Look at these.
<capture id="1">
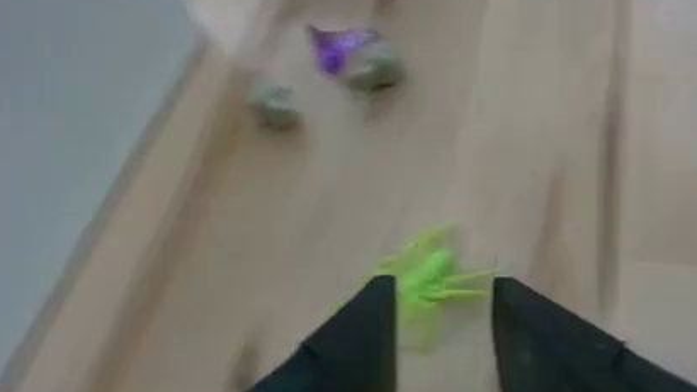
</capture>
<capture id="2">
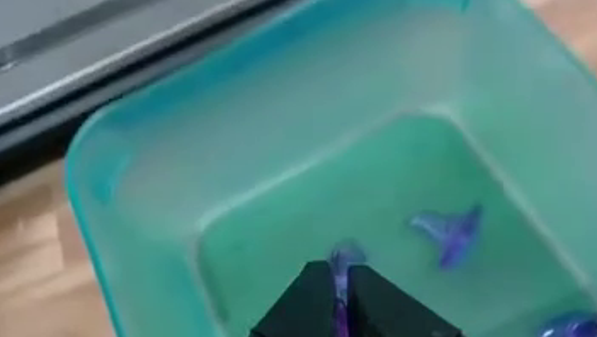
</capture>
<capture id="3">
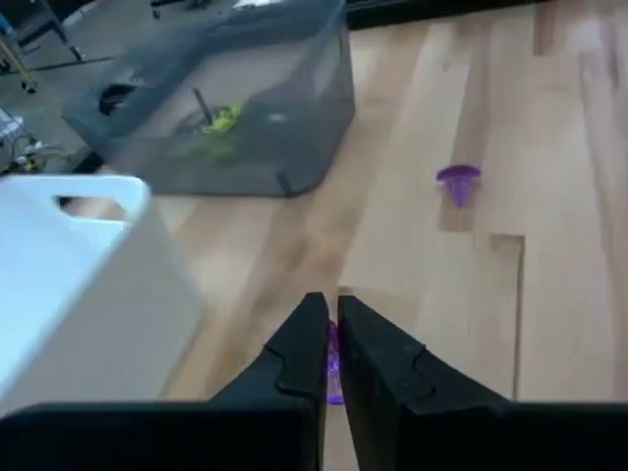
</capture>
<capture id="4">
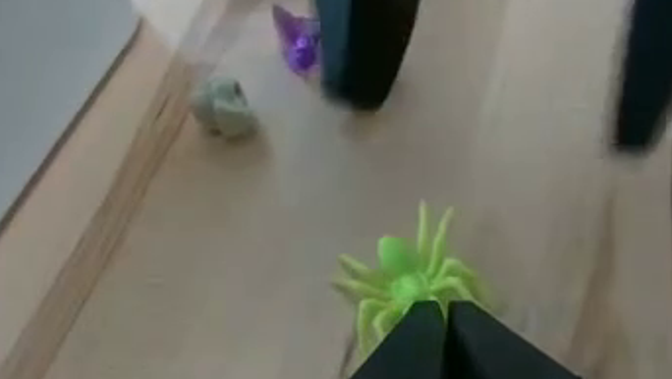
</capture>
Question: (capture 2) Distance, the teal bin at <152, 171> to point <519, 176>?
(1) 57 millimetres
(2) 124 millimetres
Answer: 2

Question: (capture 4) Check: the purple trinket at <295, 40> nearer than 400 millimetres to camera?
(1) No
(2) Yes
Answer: 2

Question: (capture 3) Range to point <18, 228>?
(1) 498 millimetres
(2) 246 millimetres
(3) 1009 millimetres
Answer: 2

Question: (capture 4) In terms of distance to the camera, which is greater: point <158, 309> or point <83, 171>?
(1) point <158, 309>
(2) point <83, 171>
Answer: 2

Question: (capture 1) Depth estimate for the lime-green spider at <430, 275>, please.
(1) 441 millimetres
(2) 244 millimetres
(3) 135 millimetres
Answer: 3

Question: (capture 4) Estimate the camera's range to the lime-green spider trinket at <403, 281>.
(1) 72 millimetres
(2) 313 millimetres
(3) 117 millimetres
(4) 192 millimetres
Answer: 3

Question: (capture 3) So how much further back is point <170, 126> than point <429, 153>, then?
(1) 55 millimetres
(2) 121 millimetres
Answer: 2

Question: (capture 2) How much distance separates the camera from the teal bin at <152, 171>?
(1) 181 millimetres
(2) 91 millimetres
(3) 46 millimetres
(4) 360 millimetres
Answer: 1

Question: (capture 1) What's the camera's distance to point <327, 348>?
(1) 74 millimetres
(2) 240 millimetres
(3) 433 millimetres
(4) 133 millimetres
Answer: 1

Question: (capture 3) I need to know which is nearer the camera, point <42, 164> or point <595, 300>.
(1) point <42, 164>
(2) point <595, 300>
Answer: 2

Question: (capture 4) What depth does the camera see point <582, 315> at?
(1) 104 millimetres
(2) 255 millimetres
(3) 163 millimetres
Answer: 1

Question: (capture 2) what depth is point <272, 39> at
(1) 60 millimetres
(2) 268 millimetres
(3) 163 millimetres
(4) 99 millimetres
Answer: 3

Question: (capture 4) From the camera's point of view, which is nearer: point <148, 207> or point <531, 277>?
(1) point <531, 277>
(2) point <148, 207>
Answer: 1

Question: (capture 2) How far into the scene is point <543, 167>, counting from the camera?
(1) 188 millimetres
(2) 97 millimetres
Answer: 1

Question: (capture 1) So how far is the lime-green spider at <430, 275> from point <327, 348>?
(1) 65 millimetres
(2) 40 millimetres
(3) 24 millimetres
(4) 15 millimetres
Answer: 1

